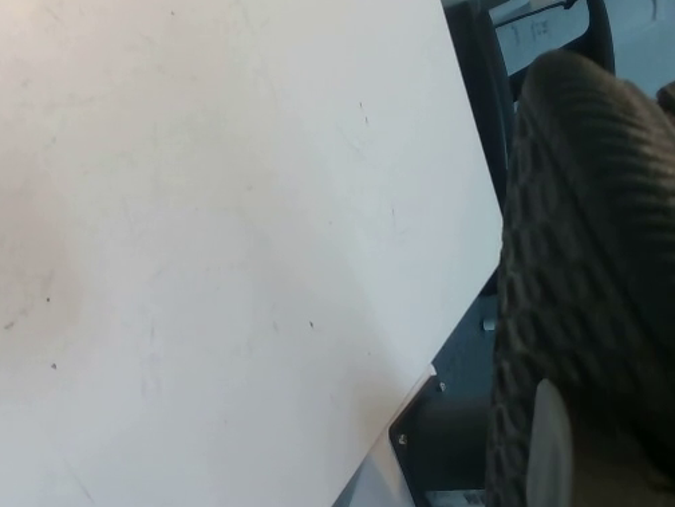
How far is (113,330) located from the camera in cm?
33.6

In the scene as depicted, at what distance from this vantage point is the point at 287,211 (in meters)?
0.456

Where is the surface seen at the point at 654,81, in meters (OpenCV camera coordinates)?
(0.862, -0.468, 2.229)

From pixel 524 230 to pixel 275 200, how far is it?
0.333m

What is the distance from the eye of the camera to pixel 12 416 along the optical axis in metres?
0.291

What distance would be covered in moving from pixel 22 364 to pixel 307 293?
190 mm

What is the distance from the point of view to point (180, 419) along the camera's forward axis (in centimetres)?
35.9

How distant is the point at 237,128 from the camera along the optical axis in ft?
1.412

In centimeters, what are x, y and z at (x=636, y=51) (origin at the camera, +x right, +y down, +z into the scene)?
(82.0, -55.2, 224.8)

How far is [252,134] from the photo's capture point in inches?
17.36

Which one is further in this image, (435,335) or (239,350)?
(435,335)

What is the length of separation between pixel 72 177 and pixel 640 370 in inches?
11.06

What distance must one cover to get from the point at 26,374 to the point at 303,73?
10.48 inches

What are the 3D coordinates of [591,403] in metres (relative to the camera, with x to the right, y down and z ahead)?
(0.030, 0.017, 0.094)

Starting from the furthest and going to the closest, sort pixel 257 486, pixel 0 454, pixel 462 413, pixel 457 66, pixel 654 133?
1. pixel 457 66
2. pixel 462 413
3. pixel 257 486
4. pixel 0 454
5. pixel 654 133

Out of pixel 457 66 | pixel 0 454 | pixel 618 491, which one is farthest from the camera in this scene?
pixel 457 66

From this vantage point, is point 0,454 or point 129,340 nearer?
point 0,454

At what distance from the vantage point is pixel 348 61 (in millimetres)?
548

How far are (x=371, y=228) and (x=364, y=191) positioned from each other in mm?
25

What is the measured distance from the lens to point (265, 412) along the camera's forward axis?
1.346 feet

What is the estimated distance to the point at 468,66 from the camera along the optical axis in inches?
46.09

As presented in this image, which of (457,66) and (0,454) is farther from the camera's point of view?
(457,66)

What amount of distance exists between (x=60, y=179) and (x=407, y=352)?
29.2 centimetres
